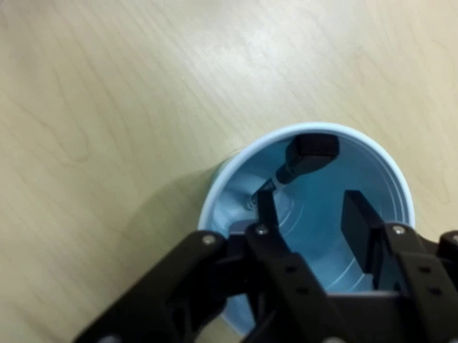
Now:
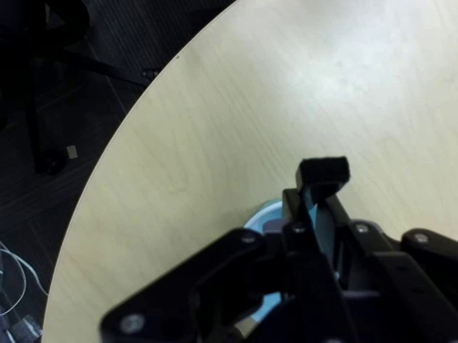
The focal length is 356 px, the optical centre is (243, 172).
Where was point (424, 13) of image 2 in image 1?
out of view
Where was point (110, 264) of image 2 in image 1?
out of view
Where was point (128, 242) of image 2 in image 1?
[7, 252]
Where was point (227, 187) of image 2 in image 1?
[152, 147]
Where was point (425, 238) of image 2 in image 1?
on the gripper
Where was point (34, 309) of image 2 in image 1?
out of view
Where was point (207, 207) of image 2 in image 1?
[127, 180]
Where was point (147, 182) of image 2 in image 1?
[22, 153]
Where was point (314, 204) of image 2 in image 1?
on the gripper
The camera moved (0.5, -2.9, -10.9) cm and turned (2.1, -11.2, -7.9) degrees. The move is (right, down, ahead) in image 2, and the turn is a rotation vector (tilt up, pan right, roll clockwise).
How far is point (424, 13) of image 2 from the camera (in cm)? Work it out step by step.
Match in image 1: out of view, so can't triangulate
Estimated depth ≈ 35.3 cm
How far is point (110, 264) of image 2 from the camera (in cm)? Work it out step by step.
Match in image 1: out of view, so can't triangulate
Estimated depth ≈ 36.6 cm
